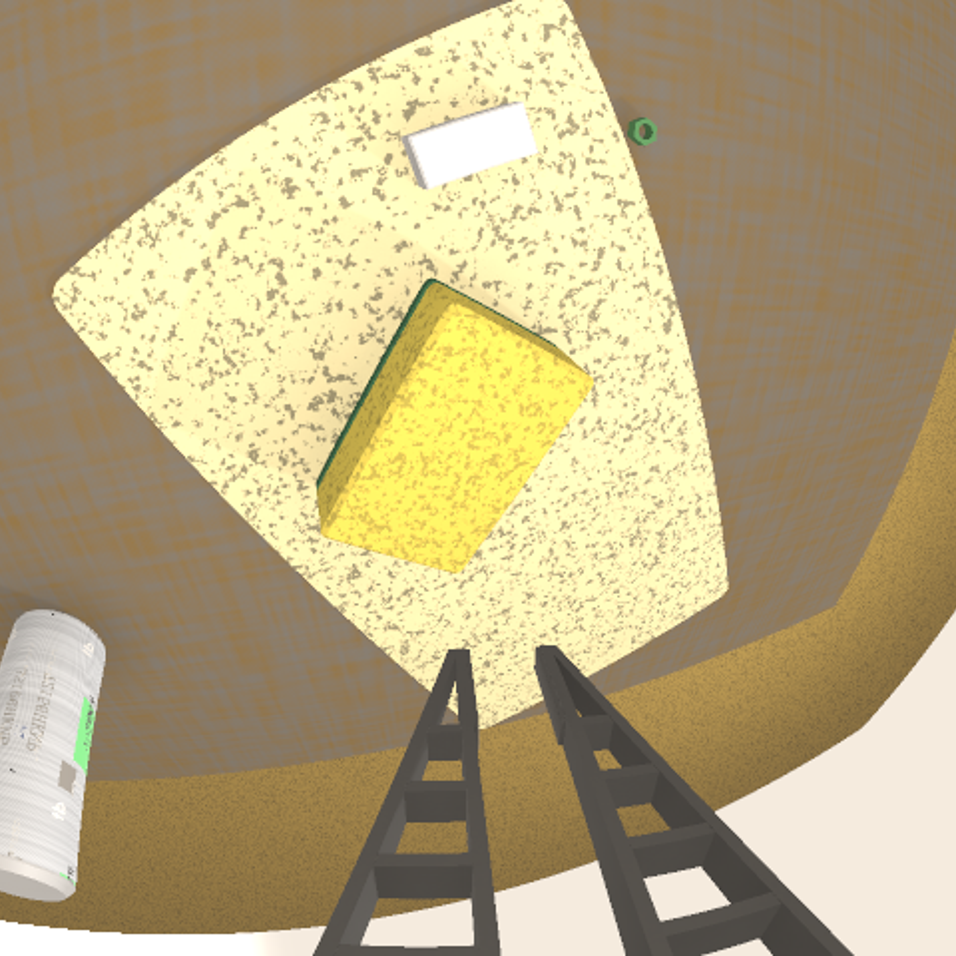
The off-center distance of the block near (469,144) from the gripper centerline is 4 mm to the left.
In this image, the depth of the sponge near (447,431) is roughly 183 mm.
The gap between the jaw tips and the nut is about 186 mm.
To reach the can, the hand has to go left.
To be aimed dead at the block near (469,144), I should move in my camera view up.
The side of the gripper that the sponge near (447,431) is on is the left.
